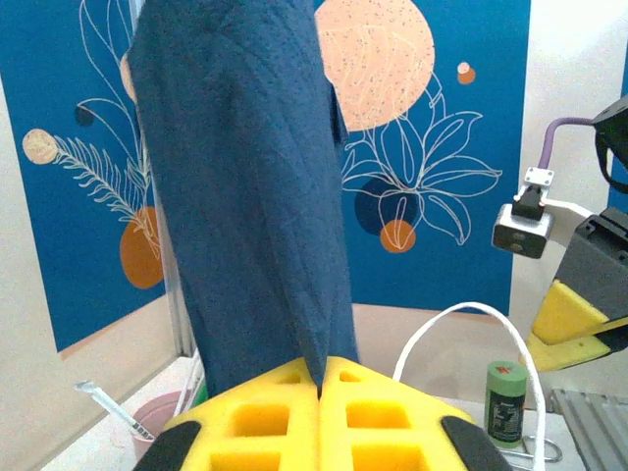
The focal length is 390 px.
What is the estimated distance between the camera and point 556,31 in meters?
0.553

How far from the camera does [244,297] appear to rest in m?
0.102

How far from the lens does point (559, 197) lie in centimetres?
59.6

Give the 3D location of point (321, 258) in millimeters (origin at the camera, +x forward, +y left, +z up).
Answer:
(85, -1, -5)

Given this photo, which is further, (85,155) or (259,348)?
(85,155)

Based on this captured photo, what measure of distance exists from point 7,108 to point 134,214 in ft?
0.867

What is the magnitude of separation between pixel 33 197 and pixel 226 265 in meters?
0.584

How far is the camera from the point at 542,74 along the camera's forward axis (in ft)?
1.866

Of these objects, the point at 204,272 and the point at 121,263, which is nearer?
the point at 204,272

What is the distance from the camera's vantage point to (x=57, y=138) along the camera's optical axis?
575mm

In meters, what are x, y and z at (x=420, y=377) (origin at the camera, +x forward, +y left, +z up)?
(0.722, -0.199, -0.267)

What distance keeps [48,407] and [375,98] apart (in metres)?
0.705

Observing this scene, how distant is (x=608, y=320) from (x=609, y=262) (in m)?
0.035

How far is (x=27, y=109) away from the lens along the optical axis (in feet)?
1.748

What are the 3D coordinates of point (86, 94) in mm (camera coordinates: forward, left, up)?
(621, 370, 228)

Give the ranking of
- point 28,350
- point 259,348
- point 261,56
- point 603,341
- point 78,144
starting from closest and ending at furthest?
point 261,56 → point 259,348 → point 603,341 → point 28,350 → point 78,144

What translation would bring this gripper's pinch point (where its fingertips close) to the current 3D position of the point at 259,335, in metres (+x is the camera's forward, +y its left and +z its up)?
(0.009, 0.016, 0.008)

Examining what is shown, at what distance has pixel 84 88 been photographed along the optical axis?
61.7 centimetres

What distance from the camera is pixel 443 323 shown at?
0.689 metres

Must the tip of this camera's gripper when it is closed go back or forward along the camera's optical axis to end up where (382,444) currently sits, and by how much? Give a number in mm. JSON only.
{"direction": "back", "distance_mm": 35}

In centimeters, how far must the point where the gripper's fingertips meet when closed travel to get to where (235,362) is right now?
2.9

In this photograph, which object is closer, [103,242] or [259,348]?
[259,348]

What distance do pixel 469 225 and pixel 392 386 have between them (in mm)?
619

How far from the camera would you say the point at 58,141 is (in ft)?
1.891

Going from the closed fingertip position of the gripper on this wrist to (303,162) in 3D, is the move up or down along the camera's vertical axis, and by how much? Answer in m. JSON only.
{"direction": "up", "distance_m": 0.051}

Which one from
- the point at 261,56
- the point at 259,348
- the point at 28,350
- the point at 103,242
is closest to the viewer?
the point at 261,56

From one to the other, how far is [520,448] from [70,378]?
680 millimetres
